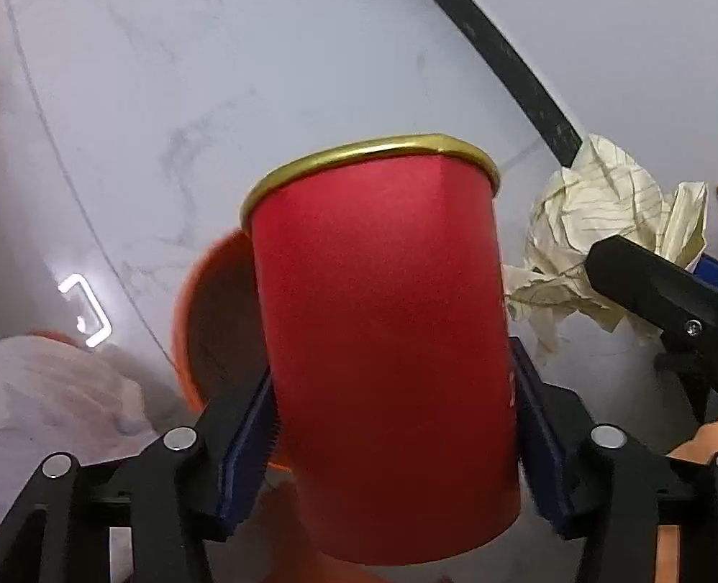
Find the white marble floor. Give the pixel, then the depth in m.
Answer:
(221,29), 0.625 m

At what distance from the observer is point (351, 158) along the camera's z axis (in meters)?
0.084

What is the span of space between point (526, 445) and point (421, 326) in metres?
0.037

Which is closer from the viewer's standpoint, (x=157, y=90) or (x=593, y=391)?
(x=157, y=90)

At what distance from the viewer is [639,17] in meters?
0.509

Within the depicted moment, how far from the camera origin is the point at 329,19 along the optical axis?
690mm

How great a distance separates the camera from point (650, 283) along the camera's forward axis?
0.109 meters

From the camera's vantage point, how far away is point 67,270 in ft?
1.685

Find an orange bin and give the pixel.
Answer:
(211, 323)

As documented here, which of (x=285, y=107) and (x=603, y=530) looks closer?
(x=603, y=530)

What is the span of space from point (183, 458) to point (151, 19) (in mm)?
777

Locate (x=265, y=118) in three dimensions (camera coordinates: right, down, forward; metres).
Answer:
(-0.147, -0.260, 0.630)

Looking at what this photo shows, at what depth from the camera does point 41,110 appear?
1.687 feet

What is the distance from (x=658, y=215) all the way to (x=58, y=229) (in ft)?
2.154

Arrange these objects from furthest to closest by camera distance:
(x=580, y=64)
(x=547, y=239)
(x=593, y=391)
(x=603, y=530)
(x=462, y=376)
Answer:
(x=593, y=391), (x=580, y=64), (x=547, y=239), (x=462, y=376), (x=603, y=530)

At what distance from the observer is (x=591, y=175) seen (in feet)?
0.461

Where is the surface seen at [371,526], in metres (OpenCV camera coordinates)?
(0.002, 0.048, 0.081)

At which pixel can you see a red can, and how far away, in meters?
(387, 352), 0.083 meters

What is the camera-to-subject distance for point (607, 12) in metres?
0.547

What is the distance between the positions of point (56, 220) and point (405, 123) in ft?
1.889
